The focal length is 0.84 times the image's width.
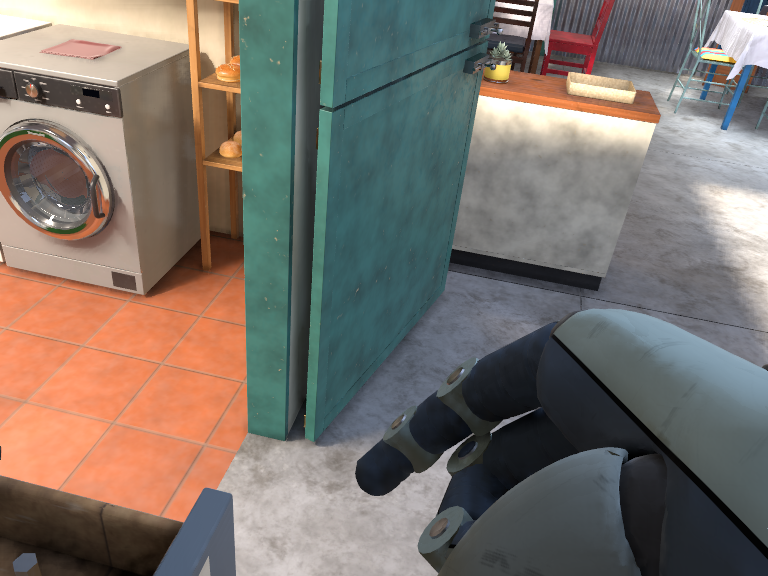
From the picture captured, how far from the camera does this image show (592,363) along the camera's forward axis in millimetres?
99

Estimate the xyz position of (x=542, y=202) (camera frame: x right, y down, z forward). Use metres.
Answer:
(0.675, -0.364, 2.777)

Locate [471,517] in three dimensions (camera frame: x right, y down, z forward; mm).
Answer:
(18, 47, 132)

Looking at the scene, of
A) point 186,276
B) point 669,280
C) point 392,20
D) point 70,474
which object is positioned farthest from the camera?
point 669,280

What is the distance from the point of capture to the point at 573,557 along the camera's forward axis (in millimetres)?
73

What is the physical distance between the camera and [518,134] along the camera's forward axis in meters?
2.650

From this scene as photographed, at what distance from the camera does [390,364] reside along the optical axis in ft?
7.783

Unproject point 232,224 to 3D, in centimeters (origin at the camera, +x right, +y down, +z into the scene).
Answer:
(-69.4, -29.1, 298.8)

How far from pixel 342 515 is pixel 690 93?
585.0cm

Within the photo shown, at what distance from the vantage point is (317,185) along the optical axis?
154.4 centimetres

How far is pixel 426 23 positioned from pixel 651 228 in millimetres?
2307

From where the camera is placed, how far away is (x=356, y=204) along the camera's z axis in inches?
67.26

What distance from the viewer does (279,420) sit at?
196.7 cm

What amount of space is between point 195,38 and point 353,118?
1.046 metres

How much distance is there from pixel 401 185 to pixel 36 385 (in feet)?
4.393

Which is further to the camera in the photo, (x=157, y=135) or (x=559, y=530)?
(x=157, y=135)

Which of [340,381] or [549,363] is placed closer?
[549,363]

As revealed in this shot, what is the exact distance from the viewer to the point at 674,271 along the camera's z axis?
317.8 cm

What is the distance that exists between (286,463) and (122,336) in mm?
850

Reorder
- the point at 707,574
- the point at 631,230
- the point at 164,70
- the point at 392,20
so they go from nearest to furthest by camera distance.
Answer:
the point at 707,574
the point at 392,20
the point at 164,70
the point at 631,230

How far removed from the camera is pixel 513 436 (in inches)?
5.54

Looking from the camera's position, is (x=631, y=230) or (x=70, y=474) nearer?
(x=70, y=474)

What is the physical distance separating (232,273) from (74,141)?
0.816 metres
